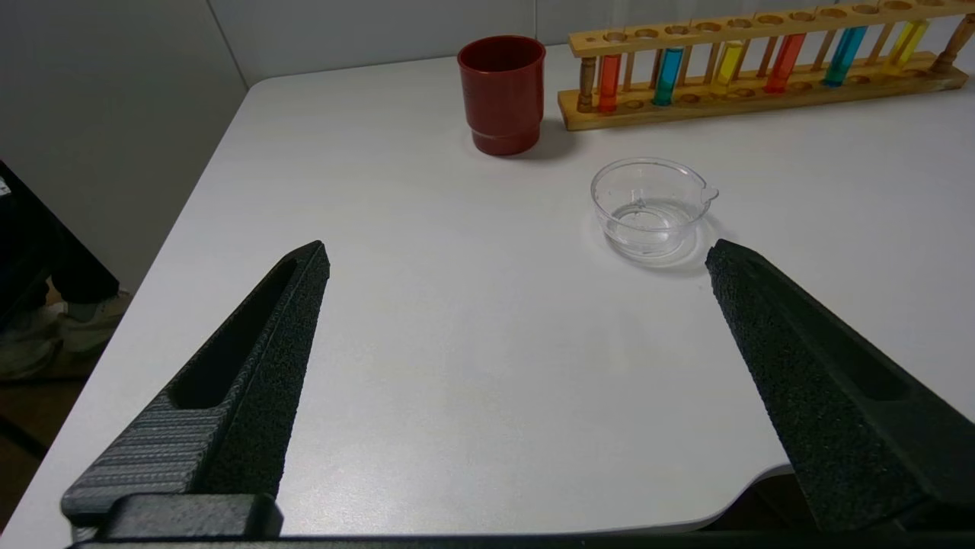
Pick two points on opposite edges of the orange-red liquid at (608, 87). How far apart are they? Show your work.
Actual span ≈ 5.5 cm
Opposite edges: (606, 111), (612, 55)
Apparent span = √((612 − 606)² + (111 − 55)²) = 56 px
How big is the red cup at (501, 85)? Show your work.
Actual span ≈ 11.2 cm
Opposite edges: (501, 36), (501, 155)
Apparent span = 155 − 36 = 119 px
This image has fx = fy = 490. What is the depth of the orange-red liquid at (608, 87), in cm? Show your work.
Distance = focal length × actual span / apparent span = 490 × 5.5 / 56 = 48.1 cm
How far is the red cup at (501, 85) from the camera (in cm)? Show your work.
Distance = focal length × actual span / apparent span = 490 × 11.2 / 119 = 46.1 cm
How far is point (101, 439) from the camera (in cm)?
31.5
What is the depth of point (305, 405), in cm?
31.8
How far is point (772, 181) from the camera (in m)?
0.415
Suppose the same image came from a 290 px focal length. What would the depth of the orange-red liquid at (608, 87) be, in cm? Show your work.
Distance = focal length × actual span / apparent span = 290 × 5.5 / 56 = 28.5 cm
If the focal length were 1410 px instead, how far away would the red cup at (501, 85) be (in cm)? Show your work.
Distance = focal length × actual span / apparent span = 1410 × 11.2 / 119 = 132.7 cm
